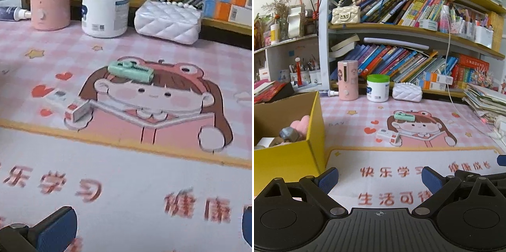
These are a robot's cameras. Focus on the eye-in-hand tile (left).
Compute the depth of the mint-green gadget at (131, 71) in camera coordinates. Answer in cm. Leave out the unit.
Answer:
42.9
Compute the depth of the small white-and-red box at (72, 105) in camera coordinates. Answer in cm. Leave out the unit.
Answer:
35.3
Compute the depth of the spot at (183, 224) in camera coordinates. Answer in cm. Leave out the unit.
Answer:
24.9
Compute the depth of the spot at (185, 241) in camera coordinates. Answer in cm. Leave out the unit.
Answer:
23.6
